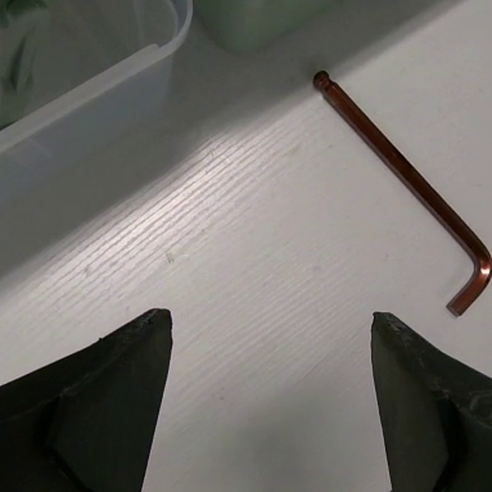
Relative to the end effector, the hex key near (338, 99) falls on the right.
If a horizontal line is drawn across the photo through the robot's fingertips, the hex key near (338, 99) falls above it.
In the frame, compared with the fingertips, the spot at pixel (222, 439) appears lower.
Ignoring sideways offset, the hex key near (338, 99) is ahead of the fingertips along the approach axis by 206 mm.
